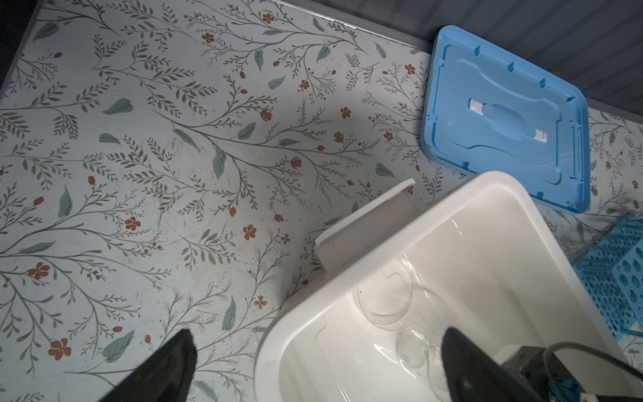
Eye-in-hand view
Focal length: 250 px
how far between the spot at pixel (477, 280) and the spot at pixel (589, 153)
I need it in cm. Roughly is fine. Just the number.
46
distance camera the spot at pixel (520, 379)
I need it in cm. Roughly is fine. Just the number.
19
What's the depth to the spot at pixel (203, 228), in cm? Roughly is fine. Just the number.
30
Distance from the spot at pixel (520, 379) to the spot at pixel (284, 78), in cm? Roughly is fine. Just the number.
39
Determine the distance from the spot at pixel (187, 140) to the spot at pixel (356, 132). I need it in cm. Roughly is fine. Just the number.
23
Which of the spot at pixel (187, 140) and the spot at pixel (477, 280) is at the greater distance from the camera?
spot at pixel (187, 140)
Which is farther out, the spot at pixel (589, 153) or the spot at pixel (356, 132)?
spot at pixel (589, 153)
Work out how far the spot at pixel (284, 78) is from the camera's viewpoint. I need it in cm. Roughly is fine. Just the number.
36
